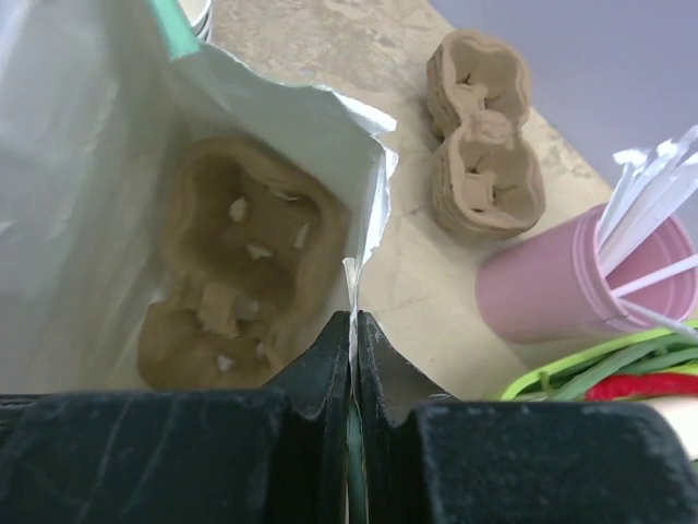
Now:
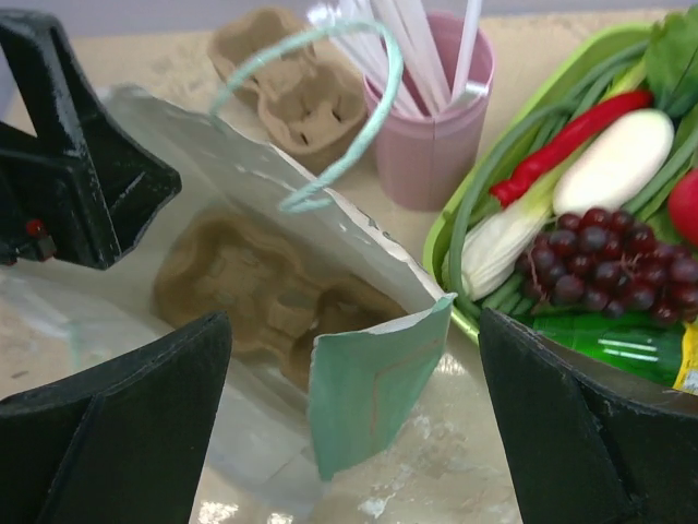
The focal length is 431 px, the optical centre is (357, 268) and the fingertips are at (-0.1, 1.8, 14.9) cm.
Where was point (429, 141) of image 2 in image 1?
[596, 317]
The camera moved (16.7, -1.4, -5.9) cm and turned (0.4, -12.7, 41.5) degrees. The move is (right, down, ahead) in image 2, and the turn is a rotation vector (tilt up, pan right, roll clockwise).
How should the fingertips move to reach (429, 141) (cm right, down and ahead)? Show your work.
Same point in image 1: (596, 317)
Lens distortion: small
With the camera's turn undone = (596, 317) rotated by (-0.4, 12.7, -41.5) degrees = (699, 92)
Parallax in x = 699 - 429 = 270 px
Pixels from centre = 699 - 357 = 342 px
Depth = (focal length · move right - pixels from centre · move ahead) / parallax = (431 · 16.7 - 342 · (-5.9)) / 270 = (7197.7 - (-2017.8)) / 270 = 9215.5 / 270 = 34.1 cm
Right of the camera = (x - centre x) · depth / focal length = (429 - 357) · 34.1 / 431 = 5.7 cm
Down from the camera = (y - centre y) · depth / focal length = (141 - 268) · 34.1 / 431 = -10.0 cm
From the fingertips = (right, down, depth) - fingertips = (5.7, -10.0, 34.1) - (-0.1, 1.8, 14.9) = (5.8, -11.8, 19.2) cm
Between the fingers? no
